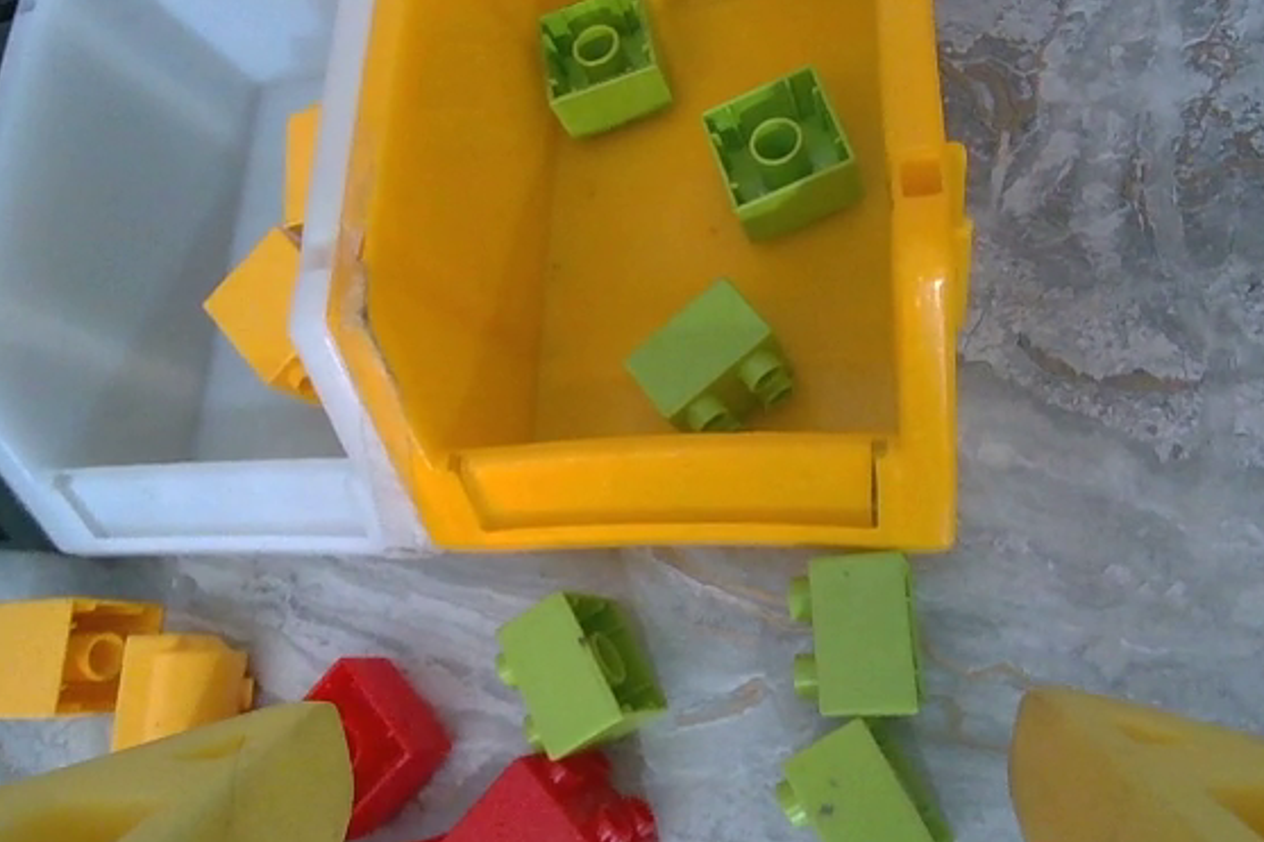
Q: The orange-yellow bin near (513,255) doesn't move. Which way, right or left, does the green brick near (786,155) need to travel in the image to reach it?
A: left
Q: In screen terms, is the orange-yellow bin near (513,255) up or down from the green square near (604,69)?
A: down
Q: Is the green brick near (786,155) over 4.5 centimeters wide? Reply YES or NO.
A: NO
